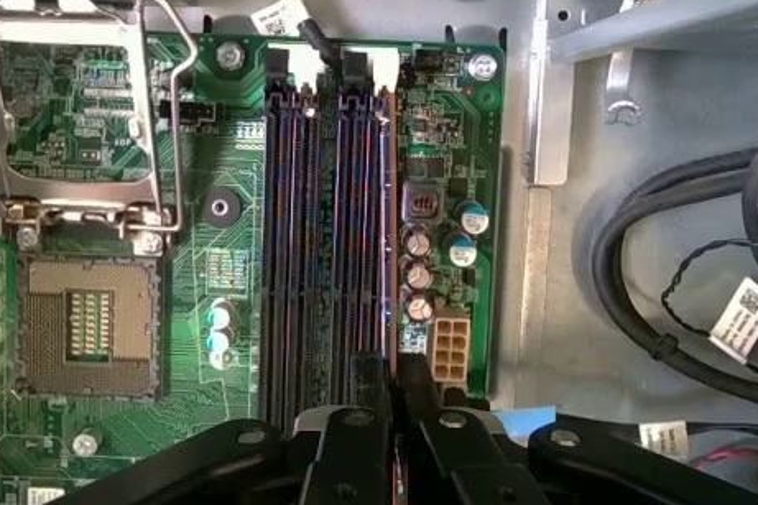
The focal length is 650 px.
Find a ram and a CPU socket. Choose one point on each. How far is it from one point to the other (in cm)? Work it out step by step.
Ram: at (393, 247), depth ≈ 18.1 cm
CPU socket: at (91, 331), depth ≈ 19.1 cm
Difference across the image ≈ 9.2 cm
Depth difference = 19.1 - 18.1 = 1.0 cm
Straight-line distance = √(difference across the image² + depth difference²) = √(9.2² + 1.0²) = 9.3 cm
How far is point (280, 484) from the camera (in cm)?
10.2
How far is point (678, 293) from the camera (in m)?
0.21
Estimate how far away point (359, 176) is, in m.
0.18
